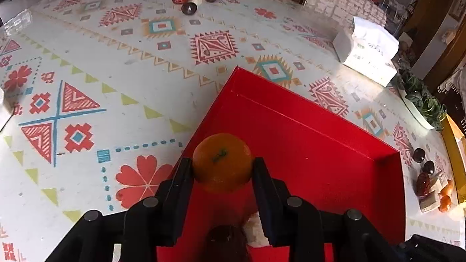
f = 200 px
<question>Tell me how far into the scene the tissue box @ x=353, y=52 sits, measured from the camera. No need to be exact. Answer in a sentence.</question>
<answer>From the lens, the tissue box @ x=353, y=52 is about 32 cm away.</answer>
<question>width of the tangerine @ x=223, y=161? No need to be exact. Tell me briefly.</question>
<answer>In reality, the tangerine @ x=223, y=161 is 3 cm wide.</answer>
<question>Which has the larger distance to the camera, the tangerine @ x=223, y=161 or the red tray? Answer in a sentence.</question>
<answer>Of the tangerine @ x=223, y=161 and the red tray, the more distant from the viewpoint is the red tray.</answer>
